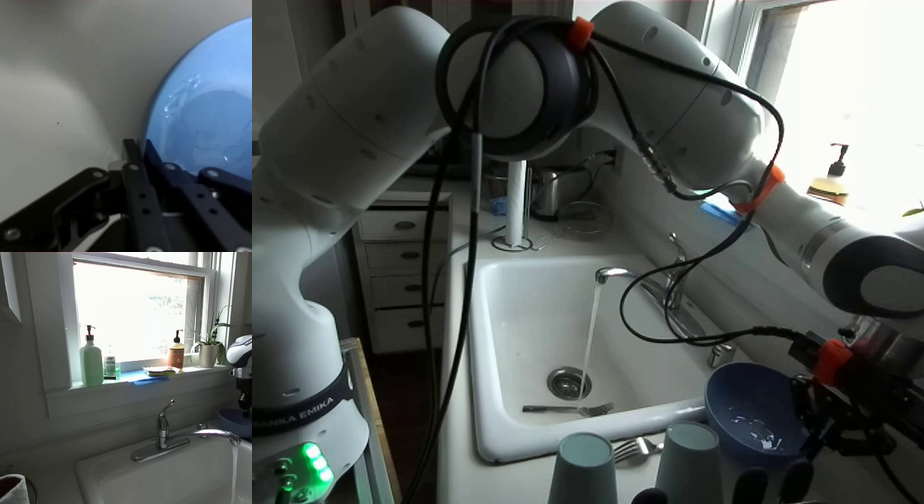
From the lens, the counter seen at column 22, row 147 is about 21 cm away.
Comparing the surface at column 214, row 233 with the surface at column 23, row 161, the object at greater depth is the surface at column 23, row 161.
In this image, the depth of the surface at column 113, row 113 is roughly 22 cm.
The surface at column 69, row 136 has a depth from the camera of 21 cm.
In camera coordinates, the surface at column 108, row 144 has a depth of 22 cm.
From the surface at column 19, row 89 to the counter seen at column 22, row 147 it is 5 cm.
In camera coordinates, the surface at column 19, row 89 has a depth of 20 cm.
